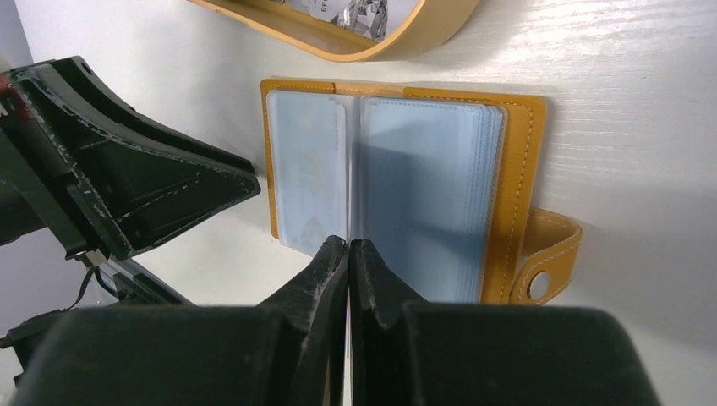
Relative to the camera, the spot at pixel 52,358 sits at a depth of 31 mm.
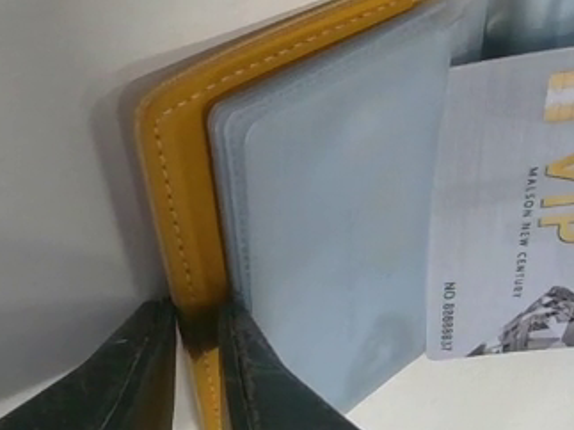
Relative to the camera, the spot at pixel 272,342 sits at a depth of 153 mm.
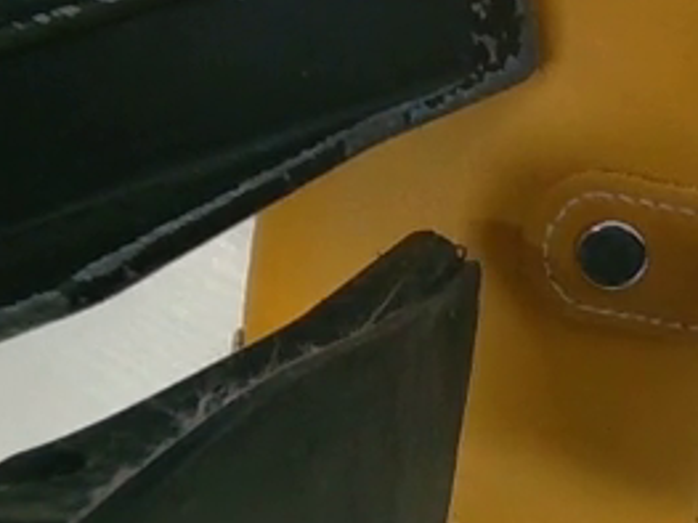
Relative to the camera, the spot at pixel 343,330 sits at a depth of 112 mm.
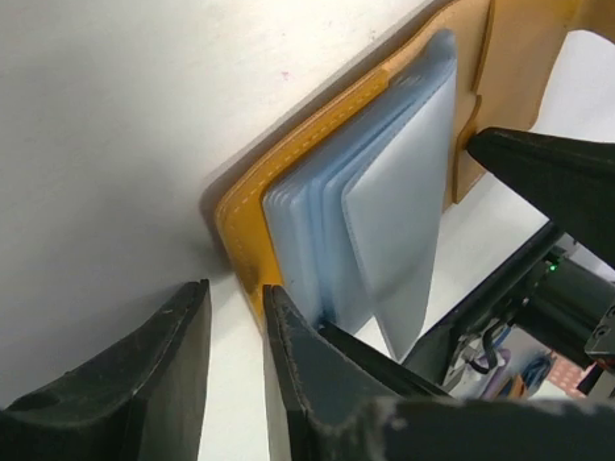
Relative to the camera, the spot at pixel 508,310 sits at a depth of 415 mm.
